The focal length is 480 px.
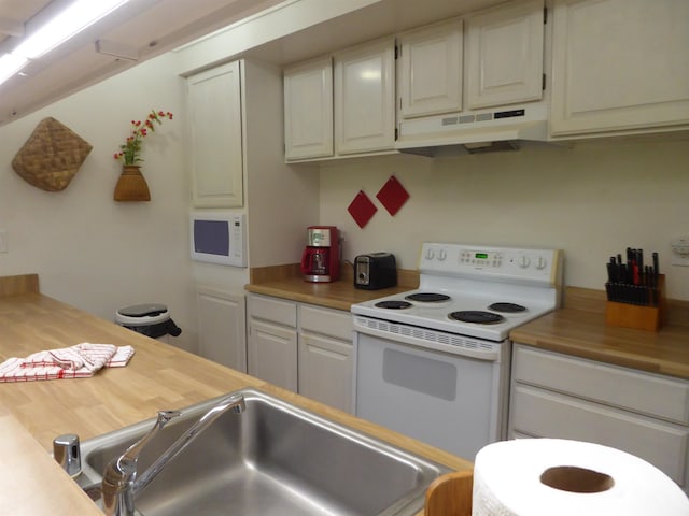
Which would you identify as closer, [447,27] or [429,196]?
[447,27]

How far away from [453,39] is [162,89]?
6.07 ft

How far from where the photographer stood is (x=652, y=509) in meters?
0.41

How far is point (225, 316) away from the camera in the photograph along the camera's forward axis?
3076mm

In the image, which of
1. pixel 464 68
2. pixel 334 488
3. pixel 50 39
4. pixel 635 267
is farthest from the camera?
pixel 464 68

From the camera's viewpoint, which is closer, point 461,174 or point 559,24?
point 559,24

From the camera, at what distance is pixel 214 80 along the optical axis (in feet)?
9.67

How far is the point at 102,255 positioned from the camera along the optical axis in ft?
9.35

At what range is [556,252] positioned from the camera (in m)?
2.20

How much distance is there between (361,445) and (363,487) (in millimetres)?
90

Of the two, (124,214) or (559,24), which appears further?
(124,214)

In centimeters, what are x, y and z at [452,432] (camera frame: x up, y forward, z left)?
(-70, 191, -43)

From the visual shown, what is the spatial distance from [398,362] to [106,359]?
1161 millimetres

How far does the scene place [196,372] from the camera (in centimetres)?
135

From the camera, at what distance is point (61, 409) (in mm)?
1099

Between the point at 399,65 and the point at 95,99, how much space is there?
68.0 inches

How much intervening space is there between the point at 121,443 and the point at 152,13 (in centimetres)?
80

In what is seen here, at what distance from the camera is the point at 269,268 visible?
9.84ft

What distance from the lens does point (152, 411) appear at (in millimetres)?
1091

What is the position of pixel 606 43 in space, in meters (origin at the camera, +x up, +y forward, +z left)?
(0.80, 1.79, -0.98)

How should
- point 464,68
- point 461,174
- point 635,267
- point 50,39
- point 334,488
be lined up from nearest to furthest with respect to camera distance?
point 50,39 < point 334,488 < point 635,267 < point 464,68 < point 461,174

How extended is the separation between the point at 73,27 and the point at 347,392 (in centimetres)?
198

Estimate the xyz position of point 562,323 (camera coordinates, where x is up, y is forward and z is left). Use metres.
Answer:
(-0.26, 1.93, -0.88)
